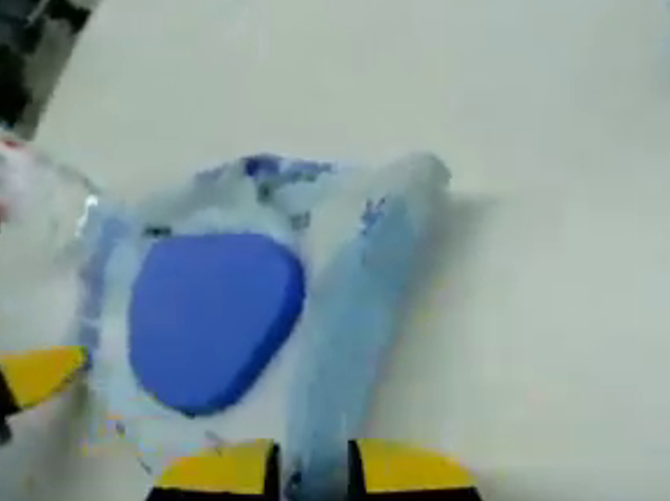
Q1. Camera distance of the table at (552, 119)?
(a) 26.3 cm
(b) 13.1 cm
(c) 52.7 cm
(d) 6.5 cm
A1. b

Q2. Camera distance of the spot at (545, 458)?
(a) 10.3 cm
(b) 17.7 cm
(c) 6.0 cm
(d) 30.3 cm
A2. a

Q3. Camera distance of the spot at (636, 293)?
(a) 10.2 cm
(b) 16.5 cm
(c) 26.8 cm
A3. a

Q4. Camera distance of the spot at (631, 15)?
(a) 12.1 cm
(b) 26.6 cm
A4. a

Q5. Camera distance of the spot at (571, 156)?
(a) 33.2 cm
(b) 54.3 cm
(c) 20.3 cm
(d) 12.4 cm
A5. d

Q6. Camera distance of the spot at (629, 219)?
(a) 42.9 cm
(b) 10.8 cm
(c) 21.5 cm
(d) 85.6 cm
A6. b

